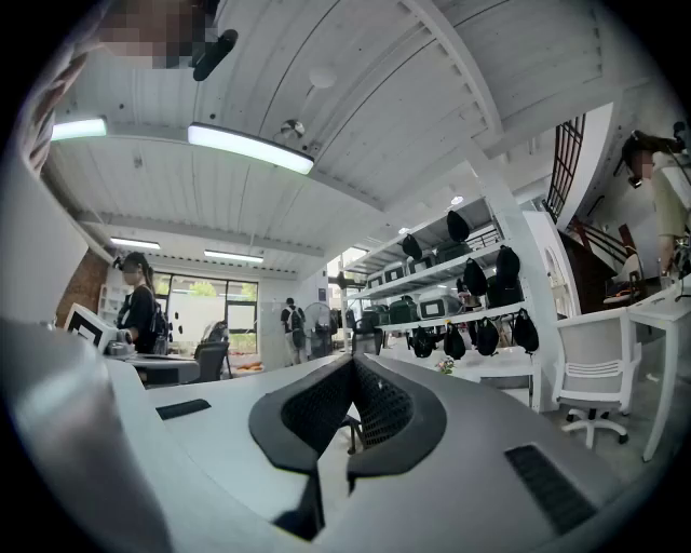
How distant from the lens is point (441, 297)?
1228 mm

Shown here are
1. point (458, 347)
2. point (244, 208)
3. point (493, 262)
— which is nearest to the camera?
point (458, 347)

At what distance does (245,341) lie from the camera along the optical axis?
3.819m

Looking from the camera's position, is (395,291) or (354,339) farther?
(395,291)

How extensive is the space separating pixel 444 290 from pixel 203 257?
5.217 metres

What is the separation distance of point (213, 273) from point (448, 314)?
5.443 metres

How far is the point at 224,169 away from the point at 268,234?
1593mm

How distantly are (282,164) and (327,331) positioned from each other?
2070 millimetres

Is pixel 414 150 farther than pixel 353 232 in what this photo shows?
No

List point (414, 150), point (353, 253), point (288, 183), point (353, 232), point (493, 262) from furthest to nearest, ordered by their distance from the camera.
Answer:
point (353, 253) > point (353, 232) > point (288, 183) > point (414, 150) > point (493, 262)

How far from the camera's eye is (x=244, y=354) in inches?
134.92

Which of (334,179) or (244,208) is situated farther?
(244,208)

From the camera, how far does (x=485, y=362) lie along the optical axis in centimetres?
95.5

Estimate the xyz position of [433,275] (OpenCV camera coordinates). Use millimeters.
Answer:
(769, 10, 1487)

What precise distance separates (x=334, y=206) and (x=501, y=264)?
90.94 inches

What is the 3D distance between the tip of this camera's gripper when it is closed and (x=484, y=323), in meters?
1.170

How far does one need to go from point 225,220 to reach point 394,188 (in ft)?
9.398

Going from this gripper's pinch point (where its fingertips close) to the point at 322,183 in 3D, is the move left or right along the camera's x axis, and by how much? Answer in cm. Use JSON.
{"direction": "left", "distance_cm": 36.9}

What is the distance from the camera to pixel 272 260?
4174mm

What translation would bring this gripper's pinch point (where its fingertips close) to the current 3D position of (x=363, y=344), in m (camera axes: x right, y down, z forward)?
(0.106, 0.657, 1.497)

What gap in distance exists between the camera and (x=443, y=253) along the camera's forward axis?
4.458 feet

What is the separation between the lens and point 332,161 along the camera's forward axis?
170.5cm

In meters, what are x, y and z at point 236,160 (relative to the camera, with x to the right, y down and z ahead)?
(-1.353, -1.329, 1.427)

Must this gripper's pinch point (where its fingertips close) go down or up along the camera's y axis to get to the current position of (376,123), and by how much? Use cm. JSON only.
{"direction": "up", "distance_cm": 158.7}

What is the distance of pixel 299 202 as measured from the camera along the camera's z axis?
2292 millimetres

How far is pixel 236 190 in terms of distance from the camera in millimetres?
1840

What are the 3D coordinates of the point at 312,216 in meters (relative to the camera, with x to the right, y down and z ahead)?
(-0.697, -0.992, 2.646)
